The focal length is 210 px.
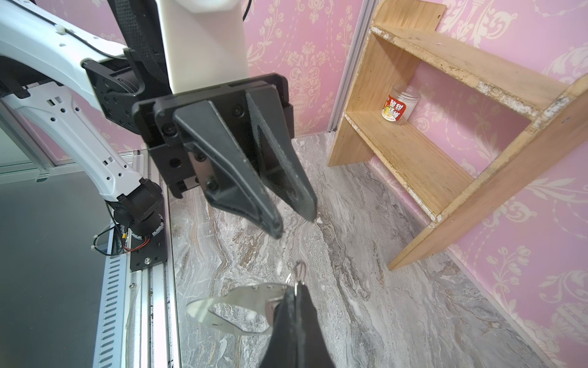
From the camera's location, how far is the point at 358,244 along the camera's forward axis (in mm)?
588

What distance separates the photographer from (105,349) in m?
0.37

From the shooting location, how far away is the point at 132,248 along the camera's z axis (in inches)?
19.00

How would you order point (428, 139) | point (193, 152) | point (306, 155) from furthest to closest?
1. point (306, 155)
2. point (428, 139)
3. point (193, 152)

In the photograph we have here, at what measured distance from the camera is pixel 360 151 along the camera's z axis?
79.7 cm

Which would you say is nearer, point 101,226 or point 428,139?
point 101,226

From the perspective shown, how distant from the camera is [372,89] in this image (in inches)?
24.28

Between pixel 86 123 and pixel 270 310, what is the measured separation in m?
0.45

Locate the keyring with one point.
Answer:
(235, 305)

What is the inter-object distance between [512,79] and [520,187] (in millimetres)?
220

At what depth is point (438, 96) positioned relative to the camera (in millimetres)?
586

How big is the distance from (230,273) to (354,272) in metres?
0.31

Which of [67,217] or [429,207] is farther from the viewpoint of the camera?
[67,217]

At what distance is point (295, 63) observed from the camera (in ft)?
2.44

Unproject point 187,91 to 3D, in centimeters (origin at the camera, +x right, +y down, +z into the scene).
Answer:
(-6.7, -5.1, 12.9)

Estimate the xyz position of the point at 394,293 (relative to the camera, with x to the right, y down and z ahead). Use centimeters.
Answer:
(24.5, 26.4, 51.2)

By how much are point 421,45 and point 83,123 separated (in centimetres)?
62.7

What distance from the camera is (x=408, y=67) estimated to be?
60.5cm
